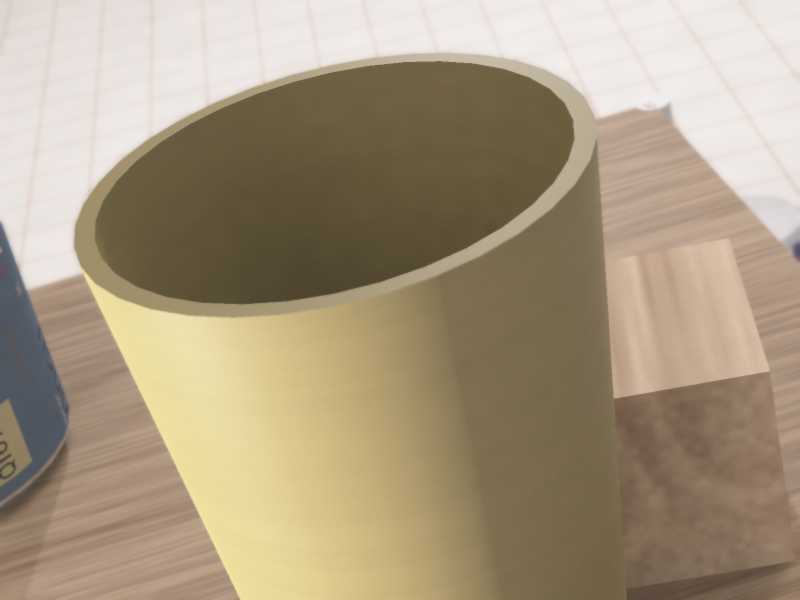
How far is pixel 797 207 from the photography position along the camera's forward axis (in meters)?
1.129

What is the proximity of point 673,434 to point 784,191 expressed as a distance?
1082 mm

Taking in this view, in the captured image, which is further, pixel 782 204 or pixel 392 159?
pixel 782 204

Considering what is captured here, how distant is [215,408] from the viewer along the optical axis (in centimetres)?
24.2

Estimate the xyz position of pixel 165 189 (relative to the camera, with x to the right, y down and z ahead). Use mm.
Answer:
(-35, -16, 279)

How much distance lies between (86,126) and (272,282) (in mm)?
1485

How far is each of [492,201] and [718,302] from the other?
6.4 centimetres

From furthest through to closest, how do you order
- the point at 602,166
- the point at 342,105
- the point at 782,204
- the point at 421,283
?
the point at 782,204 → the point at 602,166 → the point at 342,105 → the point at 421,283

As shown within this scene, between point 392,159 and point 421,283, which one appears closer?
point 421,283

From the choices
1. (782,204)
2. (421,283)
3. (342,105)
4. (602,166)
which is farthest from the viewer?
(782,204)

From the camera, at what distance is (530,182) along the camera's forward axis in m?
0.279

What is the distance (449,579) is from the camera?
0.255m

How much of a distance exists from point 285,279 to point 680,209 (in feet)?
0.569

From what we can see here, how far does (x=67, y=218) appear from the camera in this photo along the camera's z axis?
1.589 metres

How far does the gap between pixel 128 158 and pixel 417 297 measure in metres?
0.066

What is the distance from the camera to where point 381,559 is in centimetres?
25.2

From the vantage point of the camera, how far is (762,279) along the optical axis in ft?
1.356

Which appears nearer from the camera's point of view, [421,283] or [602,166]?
[421,283]

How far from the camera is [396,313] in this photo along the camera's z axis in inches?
8.99

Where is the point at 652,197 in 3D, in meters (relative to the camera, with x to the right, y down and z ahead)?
(0.061, -0.025, 0.455)

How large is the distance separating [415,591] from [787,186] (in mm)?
1162

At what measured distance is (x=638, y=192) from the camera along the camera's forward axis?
1.505 feet

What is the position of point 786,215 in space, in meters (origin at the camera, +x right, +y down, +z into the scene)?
(0.230, -0.050, 1.124)
